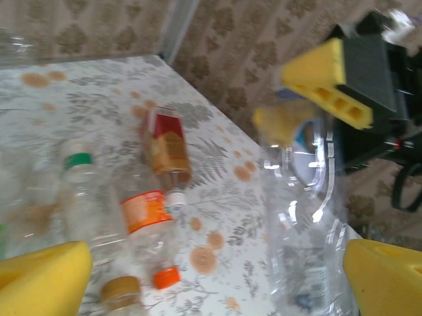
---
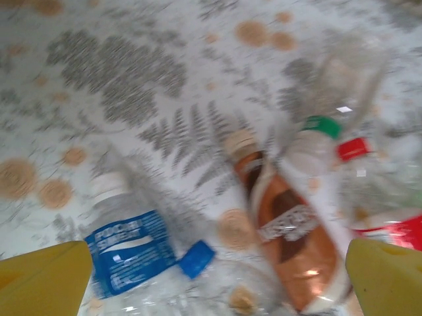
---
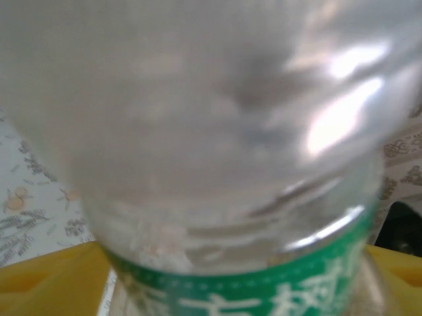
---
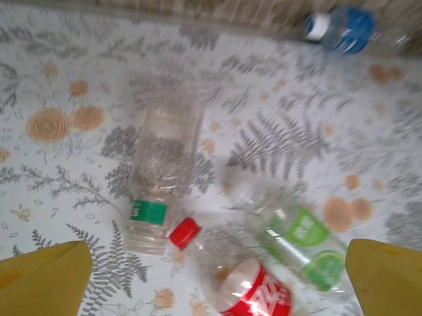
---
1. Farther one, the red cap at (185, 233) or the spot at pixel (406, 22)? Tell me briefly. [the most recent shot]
The spot at pixel (406, 22) is farther.
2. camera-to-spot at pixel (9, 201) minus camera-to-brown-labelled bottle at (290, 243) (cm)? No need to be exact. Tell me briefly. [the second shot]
By about 3 cm.
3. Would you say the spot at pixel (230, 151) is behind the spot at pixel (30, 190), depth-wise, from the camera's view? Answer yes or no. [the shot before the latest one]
no
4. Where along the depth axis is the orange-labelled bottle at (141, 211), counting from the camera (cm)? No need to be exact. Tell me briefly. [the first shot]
That's 31 cm.
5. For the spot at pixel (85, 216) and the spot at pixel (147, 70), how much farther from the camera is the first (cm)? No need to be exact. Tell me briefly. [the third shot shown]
Approximately 12 cm.
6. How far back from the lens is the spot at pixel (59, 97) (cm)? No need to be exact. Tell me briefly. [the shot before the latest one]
Approximately 16 cm.
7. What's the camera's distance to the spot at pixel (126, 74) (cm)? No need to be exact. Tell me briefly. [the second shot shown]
The camera is 28 cm from the spot at pixel (126, 74).
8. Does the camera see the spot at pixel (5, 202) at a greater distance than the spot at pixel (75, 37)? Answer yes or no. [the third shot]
yes
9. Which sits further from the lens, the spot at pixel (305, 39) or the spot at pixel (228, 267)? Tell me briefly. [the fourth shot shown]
I think the spot at pixel (305, 39).
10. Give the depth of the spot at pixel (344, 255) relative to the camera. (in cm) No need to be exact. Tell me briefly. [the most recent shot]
Its depth is about 26 cm.
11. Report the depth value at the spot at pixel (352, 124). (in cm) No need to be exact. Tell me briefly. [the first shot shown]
The camera is 16 cm from the spot at pixel (352, 124).
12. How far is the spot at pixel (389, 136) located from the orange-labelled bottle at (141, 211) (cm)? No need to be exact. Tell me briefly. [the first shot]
26 cm
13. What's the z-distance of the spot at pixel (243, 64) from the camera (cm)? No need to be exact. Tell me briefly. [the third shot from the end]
Close to 31 cm.
